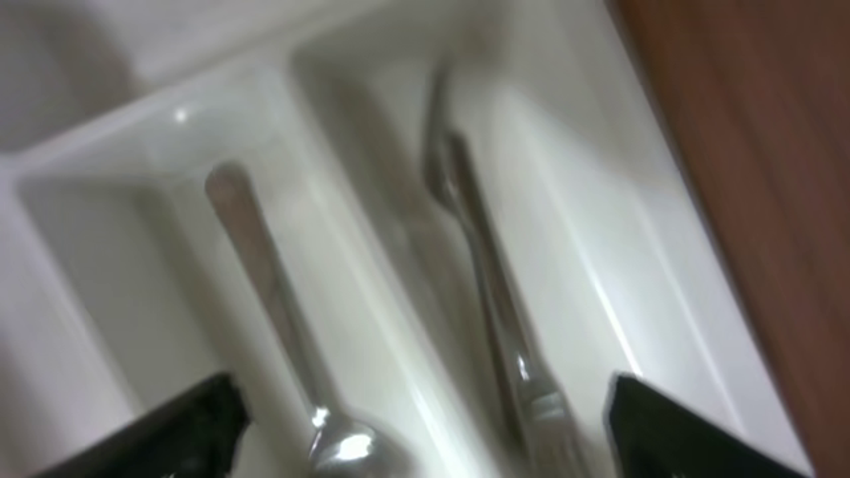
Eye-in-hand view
[request] Is it true or false that the utensil at (x=535, y=406) lies on the side of the small metal spoon at (x=352, y=452) opposite the left?
[reply] True
[request] Moving leftward in the image from the utensil at (x=535, y=406), is the gripper heading away from or toward the small metal spoon at (x=352, y=452)?
[reply] Toward
